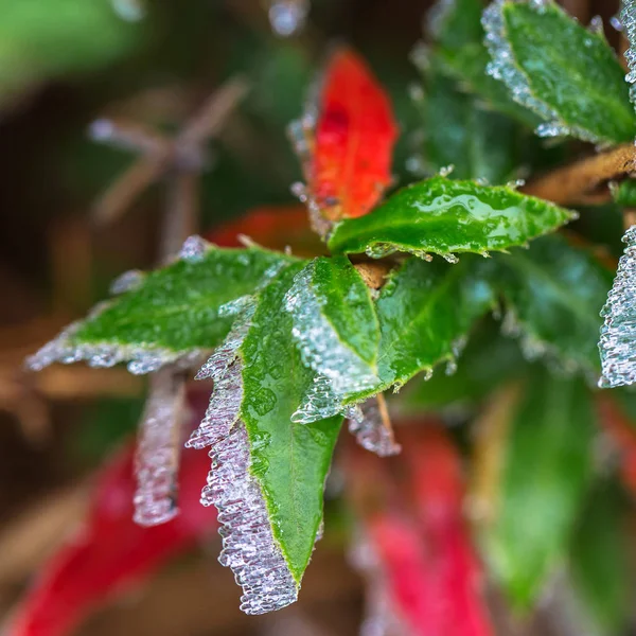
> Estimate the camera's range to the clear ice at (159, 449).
65 mm
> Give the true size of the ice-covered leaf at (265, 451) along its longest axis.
15 mm
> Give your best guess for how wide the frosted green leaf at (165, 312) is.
5 mm
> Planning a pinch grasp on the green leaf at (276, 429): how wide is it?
4 mm
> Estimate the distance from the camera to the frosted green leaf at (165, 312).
62 mm
